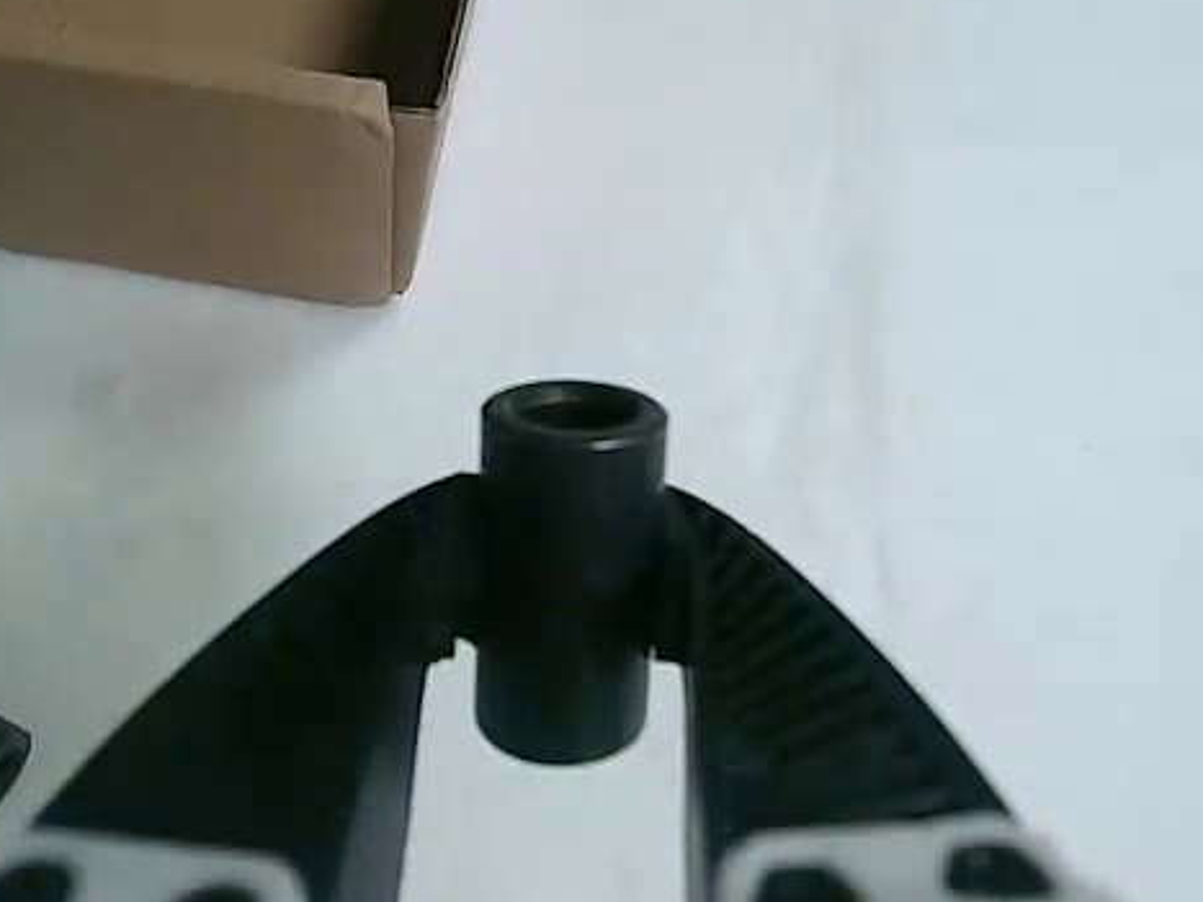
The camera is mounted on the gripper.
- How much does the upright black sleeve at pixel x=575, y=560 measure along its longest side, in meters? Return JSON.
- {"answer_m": 0.044}
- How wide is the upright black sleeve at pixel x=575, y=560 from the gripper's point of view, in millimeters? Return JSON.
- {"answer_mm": 20}
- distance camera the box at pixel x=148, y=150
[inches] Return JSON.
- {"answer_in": 7.3}
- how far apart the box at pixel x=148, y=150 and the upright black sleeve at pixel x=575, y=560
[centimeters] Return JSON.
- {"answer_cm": 10.6}
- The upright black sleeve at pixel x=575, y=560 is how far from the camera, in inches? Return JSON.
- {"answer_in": 4.9}
